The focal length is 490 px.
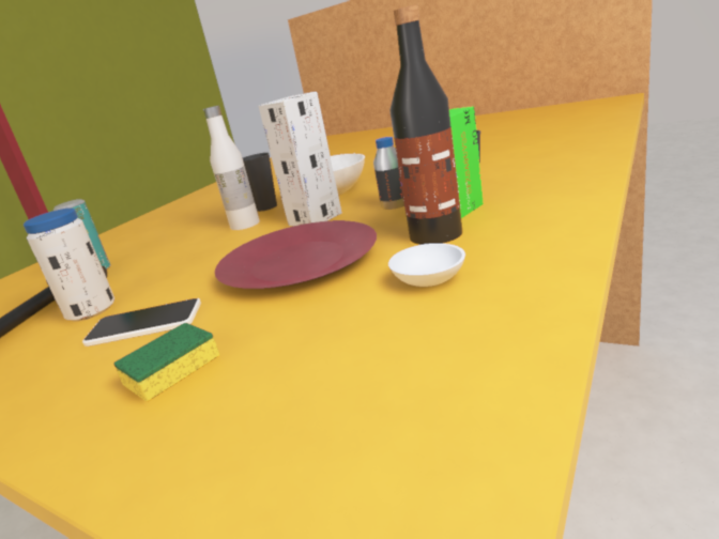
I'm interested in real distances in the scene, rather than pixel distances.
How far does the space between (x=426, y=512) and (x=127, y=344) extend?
433 millimetres

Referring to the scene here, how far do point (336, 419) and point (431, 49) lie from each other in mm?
1475

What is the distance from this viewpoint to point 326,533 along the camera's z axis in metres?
0.305

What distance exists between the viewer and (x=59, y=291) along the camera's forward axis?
658mm

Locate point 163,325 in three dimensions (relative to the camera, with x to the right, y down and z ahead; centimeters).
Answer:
(-24.6, 7.0, 60.0)

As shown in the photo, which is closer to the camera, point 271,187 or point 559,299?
point 559,299

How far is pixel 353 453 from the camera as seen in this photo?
36.2 cm

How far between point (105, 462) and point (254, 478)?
0.142 m

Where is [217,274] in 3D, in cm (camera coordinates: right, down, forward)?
(-20.5, 0.7, 69.6)

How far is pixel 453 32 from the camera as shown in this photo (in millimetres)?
1550

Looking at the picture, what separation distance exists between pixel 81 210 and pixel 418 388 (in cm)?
70.5

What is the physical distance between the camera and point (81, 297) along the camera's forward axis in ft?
2.185

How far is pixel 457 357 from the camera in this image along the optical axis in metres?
0.449

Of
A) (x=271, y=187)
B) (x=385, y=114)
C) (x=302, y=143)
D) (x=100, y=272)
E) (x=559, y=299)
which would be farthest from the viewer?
(x=385, y=114)

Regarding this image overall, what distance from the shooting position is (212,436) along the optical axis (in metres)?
0.404

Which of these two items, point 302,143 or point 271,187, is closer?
point 302,143

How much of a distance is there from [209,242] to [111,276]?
0.183 m

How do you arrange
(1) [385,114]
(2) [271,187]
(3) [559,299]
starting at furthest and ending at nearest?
(1) [385,114] > (2) [271,187] > (3) [559,299]

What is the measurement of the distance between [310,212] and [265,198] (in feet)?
0.705

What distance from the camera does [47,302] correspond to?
75.5cm

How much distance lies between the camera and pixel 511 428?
14.22 inches

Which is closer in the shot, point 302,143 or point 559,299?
point 559,299

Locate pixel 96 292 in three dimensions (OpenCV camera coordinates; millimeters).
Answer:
(-377, 33, 679)
